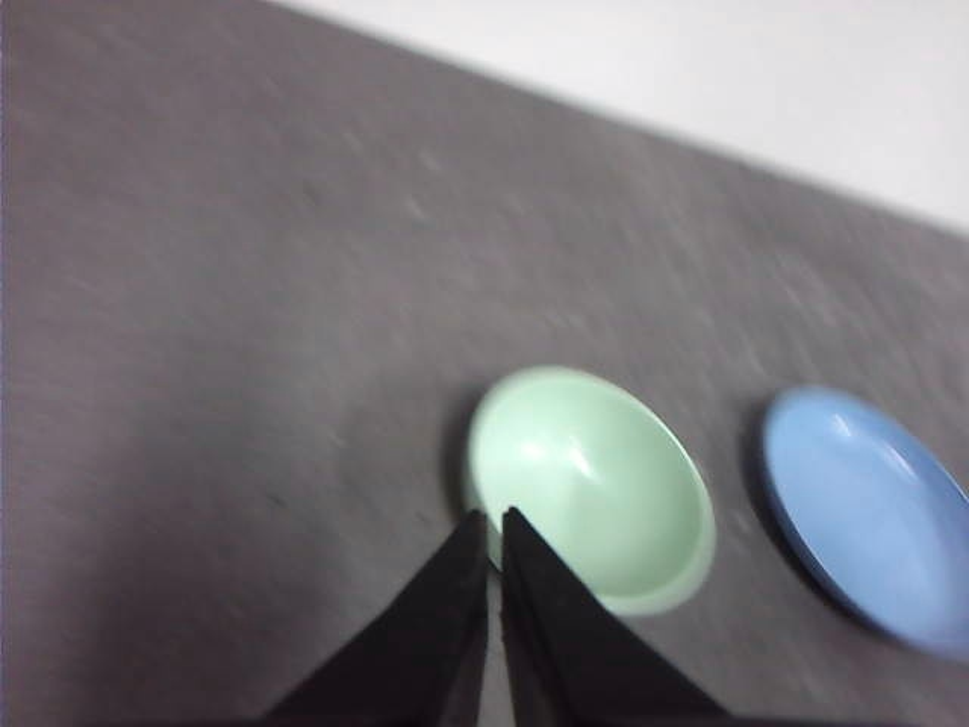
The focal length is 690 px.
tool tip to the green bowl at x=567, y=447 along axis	26 cm.
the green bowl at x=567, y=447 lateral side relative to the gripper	Right.
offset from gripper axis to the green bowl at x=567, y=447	4 cm to the right / 12 cm down.
